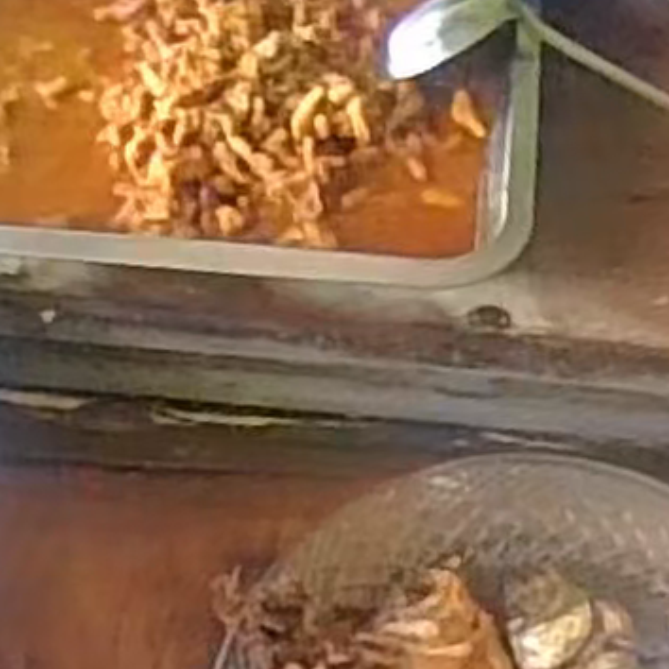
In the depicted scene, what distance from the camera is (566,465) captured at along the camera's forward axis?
0.55 m

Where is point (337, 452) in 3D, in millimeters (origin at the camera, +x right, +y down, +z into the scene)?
(2, 50, 583)

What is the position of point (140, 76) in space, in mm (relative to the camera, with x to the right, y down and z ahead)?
(-86, -115, 626)

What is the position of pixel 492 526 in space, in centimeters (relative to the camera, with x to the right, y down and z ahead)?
(6.2, 7.5, 53.7)

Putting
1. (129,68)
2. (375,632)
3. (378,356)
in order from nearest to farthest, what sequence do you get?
(375,632) → (378,356) → (129,68)

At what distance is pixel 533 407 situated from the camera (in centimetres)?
56.5

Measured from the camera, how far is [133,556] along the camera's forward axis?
0.56m

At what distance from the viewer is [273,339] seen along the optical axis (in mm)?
567

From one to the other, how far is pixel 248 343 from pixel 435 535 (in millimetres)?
109

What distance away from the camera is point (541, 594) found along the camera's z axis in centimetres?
50.0

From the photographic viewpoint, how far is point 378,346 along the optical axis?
1.849 feet

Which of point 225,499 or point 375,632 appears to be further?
point 225,499

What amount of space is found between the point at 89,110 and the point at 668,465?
11.59 inches

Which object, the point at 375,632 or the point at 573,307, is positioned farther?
the point at 573,307

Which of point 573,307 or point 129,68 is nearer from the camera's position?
point 573,307

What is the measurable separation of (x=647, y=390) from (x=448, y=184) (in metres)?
0.12

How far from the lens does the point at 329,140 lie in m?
0.59

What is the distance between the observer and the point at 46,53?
64.3 cm

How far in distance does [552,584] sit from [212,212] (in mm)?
206

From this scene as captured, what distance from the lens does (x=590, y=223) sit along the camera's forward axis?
1.931 ft

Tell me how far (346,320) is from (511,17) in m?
0.15

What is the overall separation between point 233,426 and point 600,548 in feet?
0.52

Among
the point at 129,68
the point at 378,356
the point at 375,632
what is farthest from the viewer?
the point at 129,68
